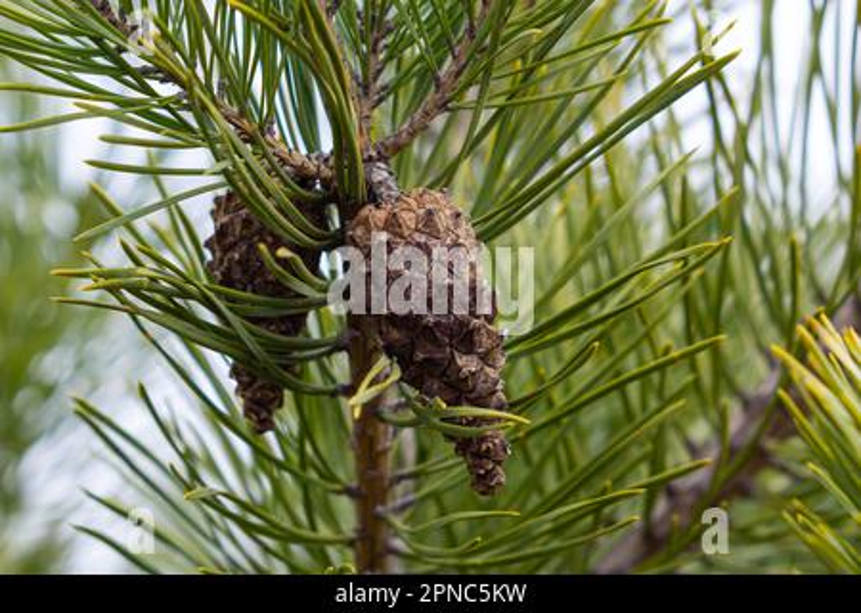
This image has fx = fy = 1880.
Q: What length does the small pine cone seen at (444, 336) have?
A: 1.9in.
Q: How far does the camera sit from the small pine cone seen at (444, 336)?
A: 11.3in.
